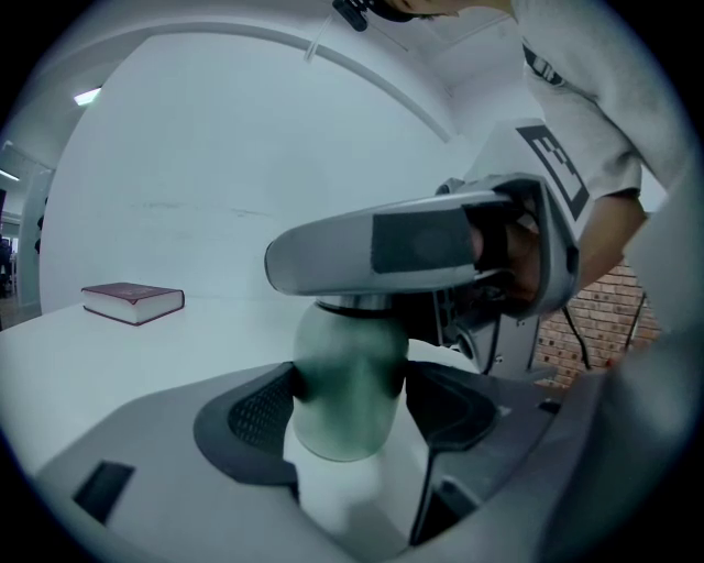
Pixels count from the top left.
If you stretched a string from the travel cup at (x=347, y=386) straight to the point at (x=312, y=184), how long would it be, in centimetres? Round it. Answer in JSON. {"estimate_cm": 69}
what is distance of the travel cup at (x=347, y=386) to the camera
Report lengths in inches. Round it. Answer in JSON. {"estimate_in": 3}
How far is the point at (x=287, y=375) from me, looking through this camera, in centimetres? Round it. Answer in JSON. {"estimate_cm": 7}
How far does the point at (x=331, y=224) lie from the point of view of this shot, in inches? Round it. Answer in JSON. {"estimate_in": 2}
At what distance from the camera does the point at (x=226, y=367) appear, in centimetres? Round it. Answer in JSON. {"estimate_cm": 46}
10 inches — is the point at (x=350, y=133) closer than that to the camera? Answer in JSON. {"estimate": false}
